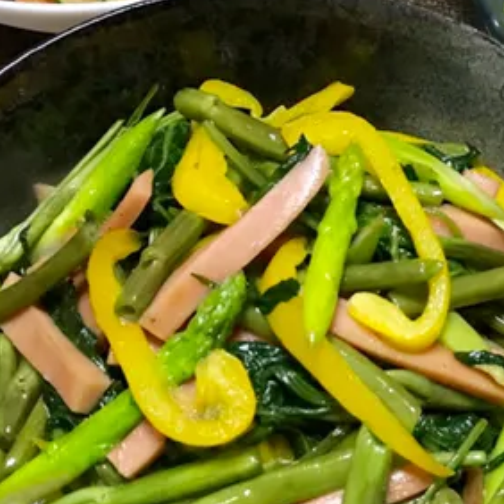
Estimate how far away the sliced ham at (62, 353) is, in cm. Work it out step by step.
Endpoints: (14, 316), (99, 403)
True span ≈ 3.2 cm
Span in the image = √((99 - 14)² + (403 - 316)²) = 122 px
Focal length ≈ 1190 px
Distance from the camera = focal length × true span / span in the image = 1190 × 3.2 / 122 = 31.2 cm
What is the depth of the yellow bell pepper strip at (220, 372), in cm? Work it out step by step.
Endpoints: (90, 255), (241, 436)
True span ≈ 5.9 cm
Span in the image = √((241 - 90)² + (436 - 255)²) = 236 px
Distance from the camera = focal length × true span / span in the image = 1190 × 5.9 / 236 = 29.8 cm
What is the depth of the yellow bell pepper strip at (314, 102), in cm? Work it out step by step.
Endpoints: (270, 125), (352, 87)
True span ≈ 2.7 cm
Span in the image = √((352 - 270)² + (125 - 87)²) = 90 px
Distance from the camera = focal length × true span / span in the image = 1190 × 2.7 / 90 = 35.7 cm
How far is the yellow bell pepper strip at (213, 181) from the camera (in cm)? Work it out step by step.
Endpoints: (193, 125), (238, 218)
True span ≈ 2.9 cm
Span in the image = √((238 - 193)² + (218 - 125)²) = 103 px
Distance from the camera = focal length × true span / span in the image = 1190 × 2.9 / 103 = 33.5 cm
